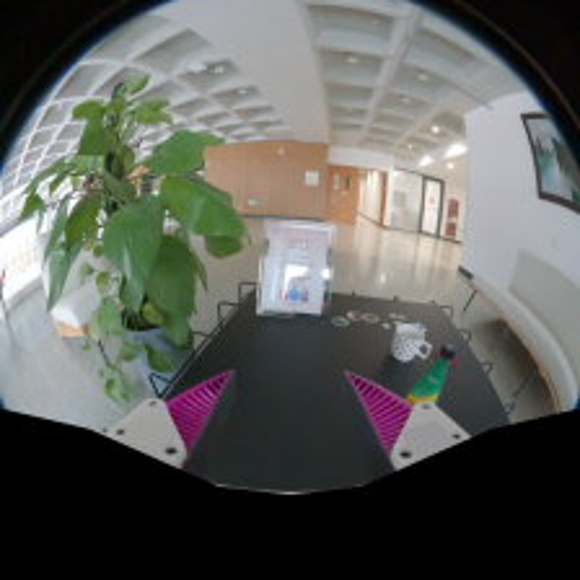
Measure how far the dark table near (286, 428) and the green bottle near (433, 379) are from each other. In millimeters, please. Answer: Around 287 millimeters
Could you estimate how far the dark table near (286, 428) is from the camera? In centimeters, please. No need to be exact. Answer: Around 38 centimeters
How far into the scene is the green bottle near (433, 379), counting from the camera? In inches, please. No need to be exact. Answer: Around 12 inches
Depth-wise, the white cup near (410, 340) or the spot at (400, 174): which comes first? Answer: The white cup near (410, 340)
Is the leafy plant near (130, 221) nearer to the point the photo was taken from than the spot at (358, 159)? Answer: Yes
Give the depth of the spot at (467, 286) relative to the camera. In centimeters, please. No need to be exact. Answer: Around 247 centimeters
